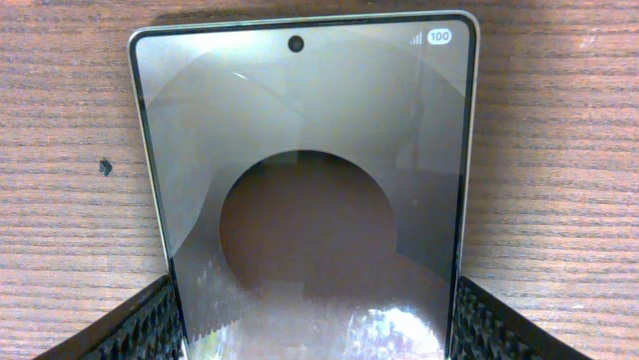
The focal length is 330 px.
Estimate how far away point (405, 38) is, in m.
0.07
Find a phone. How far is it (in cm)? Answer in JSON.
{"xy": [307, 111], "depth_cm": 7.9}
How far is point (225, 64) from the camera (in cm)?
7.6
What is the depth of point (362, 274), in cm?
9.2
